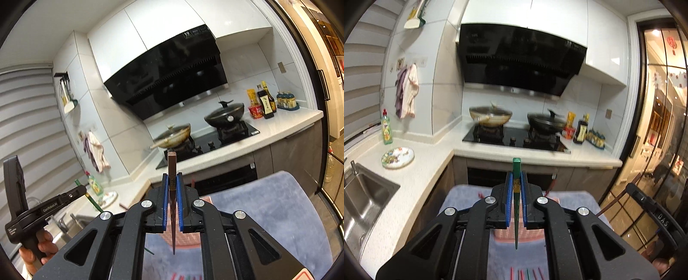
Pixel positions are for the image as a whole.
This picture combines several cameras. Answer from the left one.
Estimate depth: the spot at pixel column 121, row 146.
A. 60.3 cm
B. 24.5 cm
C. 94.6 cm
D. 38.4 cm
C. 94.6 cm

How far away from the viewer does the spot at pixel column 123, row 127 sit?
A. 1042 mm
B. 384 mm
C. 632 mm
A. 1042 mm

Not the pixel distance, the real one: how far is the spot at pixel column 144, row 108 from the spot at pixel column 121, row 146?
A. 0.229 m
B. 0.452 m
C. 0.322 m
B. 0.452 m

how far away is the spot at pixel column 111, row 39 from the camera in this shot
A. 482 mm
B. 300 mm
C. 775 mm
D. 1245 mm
C. 775 mm

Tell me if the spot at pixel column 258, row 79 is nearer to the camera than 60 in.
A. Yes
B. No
A. Yes

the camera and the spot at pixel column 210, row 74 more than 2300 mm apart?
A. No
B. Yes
A. No

